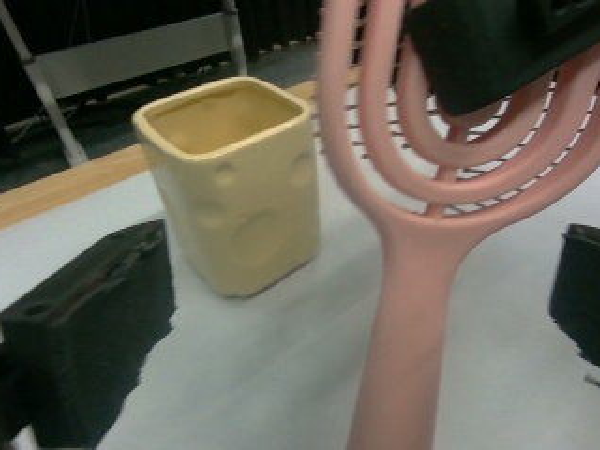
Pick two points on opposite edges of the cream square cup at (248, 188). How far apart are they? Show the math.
Physical span ≈ 13.0 cm
Endpoints: (209, 85), (281, 276)
Apparent span = √((281 - 209)² + (276 - 85)²) = 204 px
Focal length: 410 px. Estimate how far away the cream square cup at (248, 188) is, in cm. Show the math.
Depth = focal length · physical span / apparent span = 410 · 13.0 / 204 = 26.1 cm
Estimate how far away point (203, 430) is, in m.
0.207
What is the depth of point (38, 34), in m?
1.344
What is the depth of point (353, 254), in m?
0.296
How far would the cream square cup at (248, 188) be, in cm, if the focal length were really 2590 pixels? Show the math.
Depth = focal length · physical span / apparent span = 2590 · 13.0 / 204 = 165.0 cm
